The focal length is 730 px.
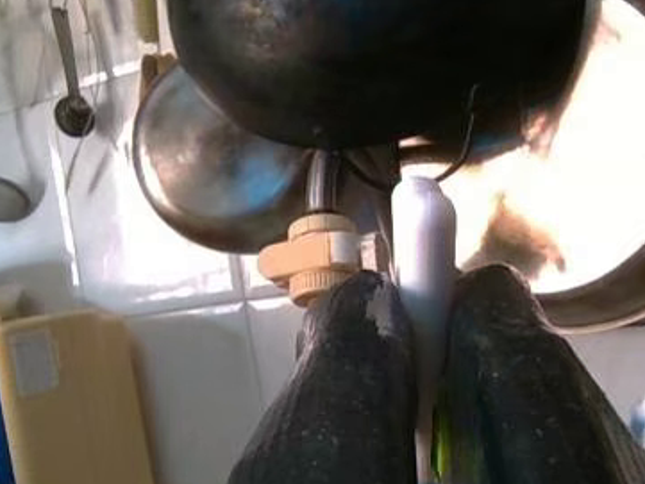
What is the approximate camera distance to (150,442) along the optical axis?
28.43 inches

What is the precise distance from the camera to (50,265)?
0.771m

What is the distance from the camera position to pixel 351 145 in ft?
1.553

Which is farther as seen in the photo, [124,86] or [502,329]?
[124,86]

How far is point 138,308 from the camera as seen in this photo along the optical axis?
729mm

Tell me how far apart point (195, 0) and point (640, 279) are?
13.78 inches

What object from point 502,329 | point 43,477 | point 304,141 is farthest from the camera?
point 43,477

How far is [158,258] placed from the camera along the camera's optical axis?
0.719m

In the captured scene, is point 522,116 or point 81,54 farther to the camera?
point 81,54

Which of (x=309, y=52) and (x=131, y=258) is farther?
(x=131, y=258)

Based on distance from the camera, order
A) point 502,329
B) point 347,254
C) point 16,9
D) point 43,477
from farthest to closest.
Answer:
point 16,9 > point 43,477 > point 347,254 > point 502,329

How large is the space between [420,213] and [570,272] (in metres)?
0.429

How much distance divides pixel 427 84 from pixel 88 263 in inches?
17.75

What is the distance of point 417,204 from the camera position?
8.5cm

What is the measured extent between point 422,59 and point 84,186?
1.448ft

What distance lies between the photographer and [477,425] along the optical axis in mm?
66

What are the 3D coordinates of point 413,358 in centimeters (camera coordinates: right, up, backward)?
(1.1, -1.4, -8.3)

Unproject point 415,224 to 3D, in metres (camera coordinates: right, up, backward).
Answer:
(0.011, 0.002, -0.086)

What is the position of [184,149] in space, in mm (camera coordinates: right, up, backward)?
(-103, 69, -548)

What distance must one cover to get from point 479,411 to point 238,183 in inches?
19.11

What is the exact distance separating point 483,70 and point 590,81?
76 millimetres

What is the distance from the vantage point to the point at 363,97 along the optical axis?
44.8 centimetres

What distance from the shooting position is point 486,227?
20.40 inches
